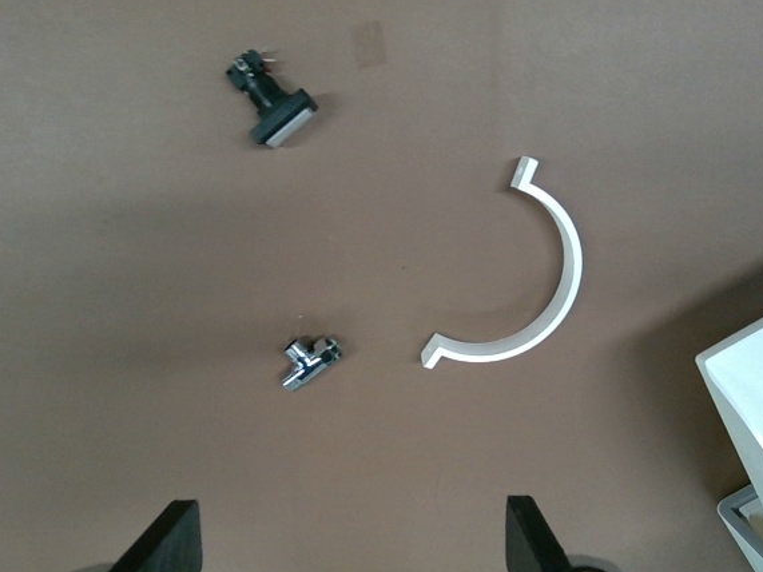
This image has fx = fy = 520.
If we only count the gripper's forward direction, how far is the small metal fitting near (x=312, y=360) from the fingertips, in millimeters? 286 mm
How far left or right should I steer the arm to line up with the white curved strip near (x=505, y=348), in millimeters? right 112 mm
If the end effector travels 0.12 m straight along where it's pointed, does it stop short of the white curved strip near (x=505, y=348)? yes
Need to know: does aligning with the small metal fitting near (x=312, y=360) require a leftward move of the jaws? yes
